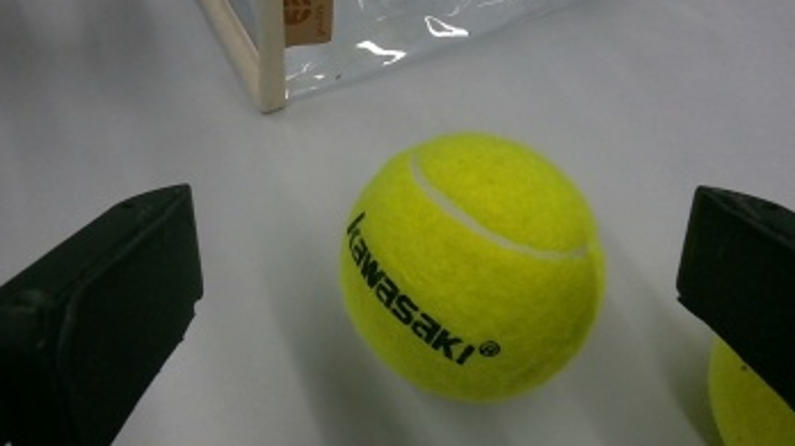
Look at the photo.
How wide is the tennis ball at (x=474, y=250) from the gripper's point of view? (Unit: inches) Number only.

2.4

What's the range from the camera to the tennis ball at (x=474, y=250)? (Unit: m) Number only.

0.100

